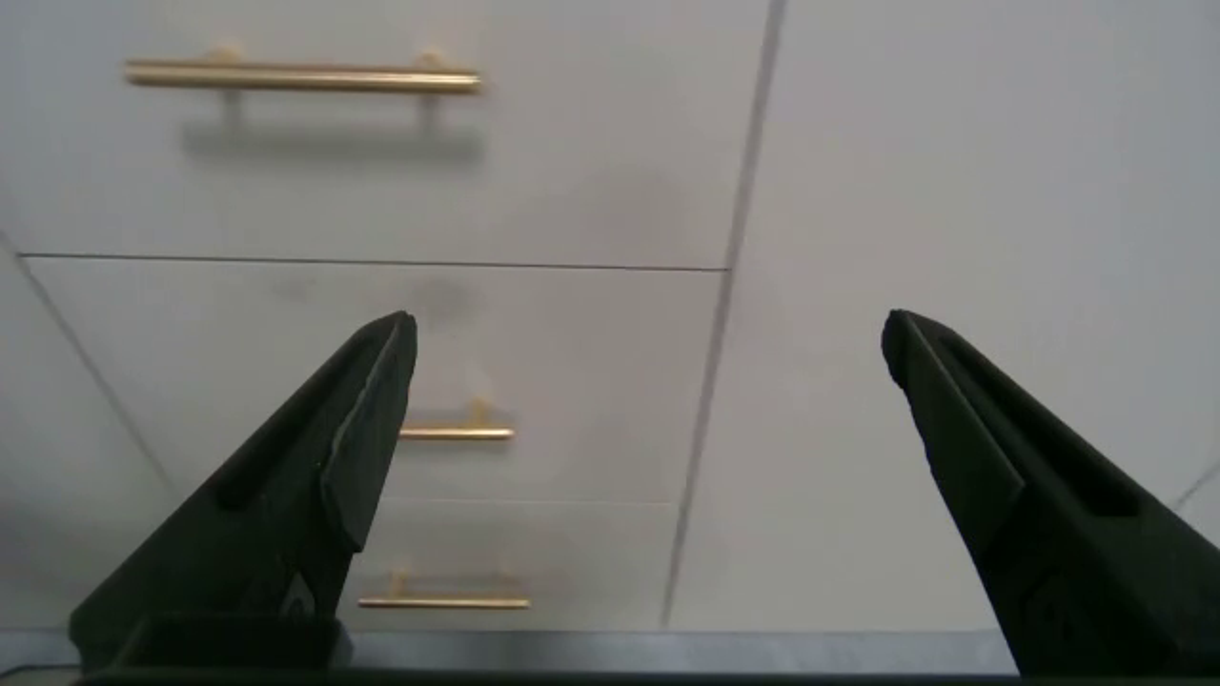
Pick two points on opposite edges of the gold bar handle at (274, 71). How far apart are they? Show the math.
Physical size ≈ 14.5 cm
Endpoints: (124, 69), (479, 76)
Size in the image = √((479 − 124)² + (76 − 69)²) = 355 px
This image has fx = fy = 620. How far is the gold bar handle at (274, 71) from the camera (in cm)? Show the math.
Depth = focal length × physical size / size in the image = 620 × 14.5 / 355 = 25.3 cm
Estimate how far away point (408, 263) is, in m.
0.356
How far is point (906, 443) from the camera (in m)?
0.477
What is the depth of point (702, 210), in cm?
34.0
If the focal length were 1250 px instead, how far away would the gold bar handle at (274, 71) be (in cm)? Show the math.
Depth = focal length × physical size / size in the image = 1250 × 14.5 / 355 = 51.1 cm
